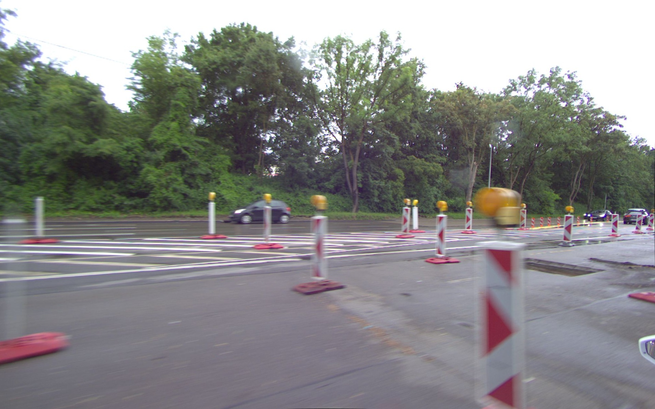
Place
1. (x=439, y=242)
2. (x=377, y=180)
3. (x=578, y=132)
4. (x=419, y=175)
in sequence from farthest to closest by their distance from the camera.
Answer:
(x=578, y=132) > (x=419, y=175) > (x=377, y=180) > (x=439, y=242)

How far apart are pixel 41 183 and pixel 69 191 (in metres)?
1.56

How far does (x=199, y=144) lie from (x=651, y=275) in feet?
78.8

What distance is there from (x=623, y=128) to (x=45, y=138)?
6899 centimetres

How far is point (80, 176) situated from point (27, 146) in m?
3.36

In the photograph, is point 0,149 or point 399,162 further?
point 399,162

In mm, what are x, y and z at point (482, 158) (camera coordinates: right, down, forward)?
(20634, -6221, 45404)

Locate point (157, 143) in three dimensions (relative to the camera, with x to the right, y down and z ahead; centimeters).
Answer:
(-1270, -448, 2474)

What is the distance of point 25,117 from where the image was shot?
2031 centimetres

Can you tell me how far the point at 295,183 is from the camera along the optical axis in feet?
92.5

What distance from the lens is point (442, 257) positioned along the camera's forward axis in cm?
902

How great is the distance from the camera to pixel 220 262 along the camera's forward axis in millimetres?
7864

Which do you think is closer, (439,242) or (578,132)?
(439,242)

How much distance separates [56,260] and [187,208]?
51.5ft

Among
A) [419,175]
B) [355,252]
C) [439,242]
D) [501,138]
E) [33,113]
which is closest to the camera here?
[439,242]

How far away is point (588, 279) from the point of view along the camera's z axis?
7145 millimetres

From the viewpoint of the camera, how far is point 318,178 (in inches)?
1182

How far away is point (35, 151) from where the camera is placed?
1889 centimetres

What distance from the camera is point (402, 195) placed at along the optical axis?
33403 millimetres

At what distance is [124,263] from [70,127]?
1621 centimetres

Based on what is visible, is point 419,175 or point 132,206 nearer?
point 132,206

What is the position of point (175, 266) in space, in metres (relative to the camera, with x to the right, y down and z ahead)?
(-3.38, 1.24, 7.35)

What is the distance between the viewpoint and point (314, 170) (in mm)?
30419
